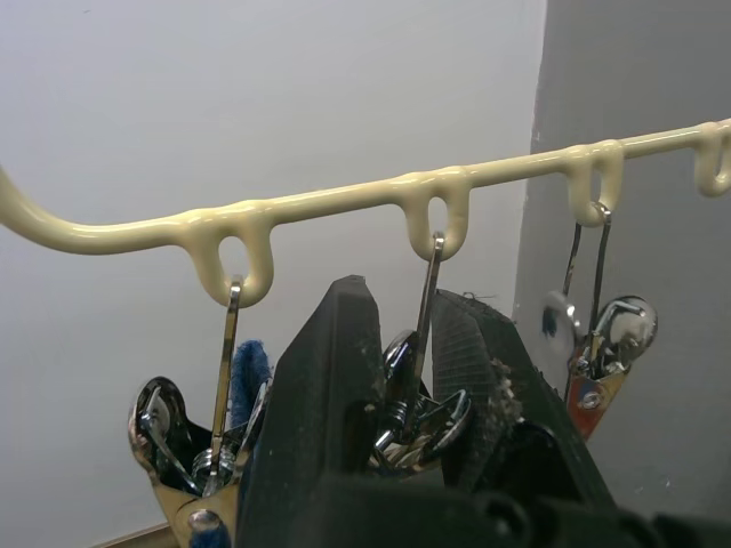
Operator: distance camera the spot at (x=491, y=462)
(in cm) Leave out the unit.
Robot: 6.6
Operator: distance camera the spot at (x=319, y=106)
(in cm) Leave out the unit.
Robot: 72.6
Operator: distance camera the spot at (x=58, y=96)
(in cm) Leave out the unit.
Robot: 59.2
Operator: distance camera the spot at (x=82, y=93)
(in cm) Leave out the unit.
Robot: 60.0
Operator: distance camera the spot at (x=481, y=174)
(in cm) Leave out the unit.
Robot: 13.4
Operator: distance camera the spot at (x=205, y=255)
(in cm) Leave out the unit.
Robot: 11.2
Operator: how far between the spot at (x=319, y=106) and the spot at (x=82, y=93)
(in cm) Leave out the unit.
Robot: 33.2
